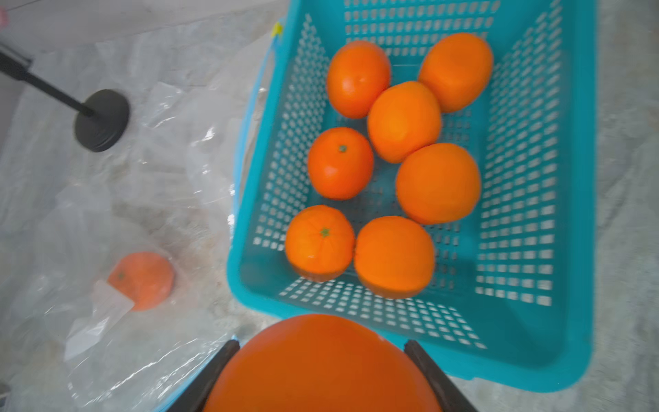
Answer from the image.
In this image, the depth of point (x=147, y=94) is roughly eighteen inches.
Between point (x=147, y=94) and point (x=450, y=35), the distance is twenty-one inches.
The range from the camera to point (x=450, y=35) is ten inches.
Measured from the camera, point (x=54, y=190) is eighteen inches away.
Measured from the camera, point (x=311, y=268) is nine inches away.
In camera coordinates, point (x=188, y=334) has a depth of thirteen inches.
